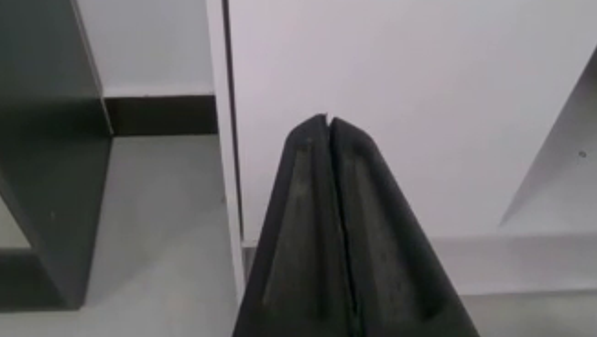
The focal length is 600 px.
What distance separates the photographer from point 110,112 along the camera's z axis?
2.880 feet

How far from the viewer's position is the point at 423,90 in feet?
1.590

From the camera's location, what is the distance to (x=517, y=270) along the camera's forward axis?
0.787m

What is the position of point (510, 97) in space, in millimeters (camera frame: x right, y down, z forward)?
(176, -59, 502)

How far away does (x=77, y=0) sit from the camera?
736 millimetres

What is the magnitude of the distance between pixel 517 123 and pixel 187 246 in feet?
1.504

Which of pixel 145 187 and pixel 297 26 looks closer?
pixel 297 26

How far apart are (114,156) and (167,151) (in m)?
0.077

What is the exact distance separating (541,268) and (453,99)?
1.301ft

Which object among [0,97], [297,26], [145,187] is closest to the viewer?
[297,26]

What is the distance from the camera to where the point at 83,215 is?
0.756m

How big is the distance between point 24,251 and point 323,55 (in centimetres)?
39.5

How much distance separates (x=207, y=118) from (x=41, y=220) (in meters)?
0.338

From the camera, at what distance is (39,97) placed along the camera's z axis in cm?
61.4

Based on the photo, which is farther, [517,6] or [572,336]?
[572,336]

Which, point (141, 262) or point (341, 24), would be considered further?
point (141, 262)

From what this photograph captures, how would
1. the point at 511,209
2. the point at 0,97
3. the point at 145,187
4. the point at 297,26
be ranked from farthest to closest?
1. the point at 145,187
2. the point at 511,209
3. the point at 0,97
4. the point at 297,26

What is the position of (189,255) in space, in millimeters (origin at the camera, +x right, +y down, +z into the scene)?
(-146, 116, 793)

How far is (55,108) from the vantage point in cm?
65.7

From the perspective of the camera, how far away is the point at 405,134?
0.525m

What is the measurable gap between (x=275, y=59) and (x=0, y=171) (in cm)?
27.1

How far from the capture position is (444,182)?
589 millimetres

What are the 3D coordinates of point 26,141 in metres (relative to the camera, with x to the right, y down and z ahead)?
(-0.266, -0.026, 0.574)
